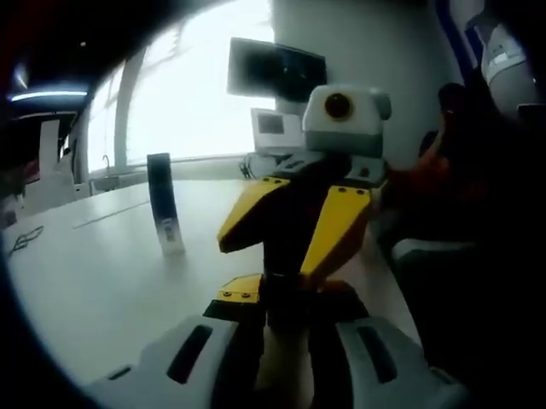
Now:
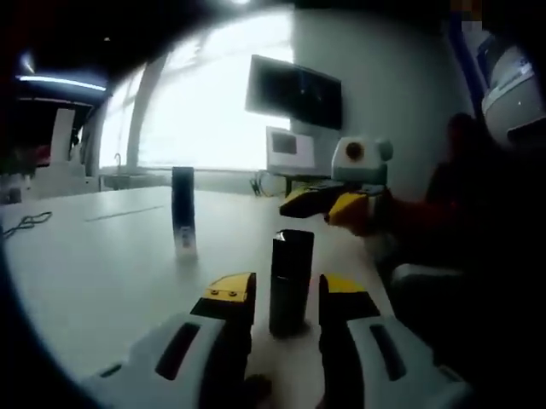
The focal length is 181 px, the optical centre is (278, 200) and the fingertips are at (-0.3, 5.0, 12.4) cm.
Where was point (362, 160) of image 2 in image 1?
[351, 119]
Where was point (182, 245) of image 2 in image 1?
[167, 239]
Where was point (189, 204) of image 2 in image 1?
[169, 194]
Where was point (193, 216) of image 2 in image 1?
[174, 207]
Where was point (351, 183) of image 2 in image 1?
[337, 155]
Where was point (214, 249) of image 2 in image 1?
[206, 242]
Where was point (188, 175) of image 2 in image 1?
[165, 161]
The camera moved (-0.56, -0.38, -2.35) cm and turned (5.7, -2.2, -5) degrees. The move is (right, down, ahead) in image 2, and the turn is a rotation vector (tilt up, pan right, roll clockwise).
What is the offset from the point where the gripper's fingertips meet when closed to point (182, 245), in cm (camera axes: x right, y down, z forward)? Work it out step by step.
Match in image 1: (167, 239)
Lens distortion: too large to triangulate
Estimated depth: about 21.0 cm
Right of the camera: about -12.7 cm
Down from the camera: about 6.1 cm
From the fingertips = (right, down, depth) - fingertips = (-12.7, 6.1, 21.0) - (-0.3, 5.0, 12.4) = (-12.4, 1.1, 8.6) cm
Between the fingers? no
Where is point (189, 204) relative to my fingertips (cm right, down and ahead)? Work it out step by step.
Match in image 1: (169, 194)
Lens distortion: too large to triangulate
Estimated depth: about 21.4 cm
Right of the camera: about -11.5 cm
Down from the camera: about 0.6 cm
From the fingertips = (right, down, depth) - fingertips = (-11.5, 0.6, 21.4) - (-0.3, 5.0, 12.4) = (-11.2, -4.4, 9.0) cm
Between the fingers? no
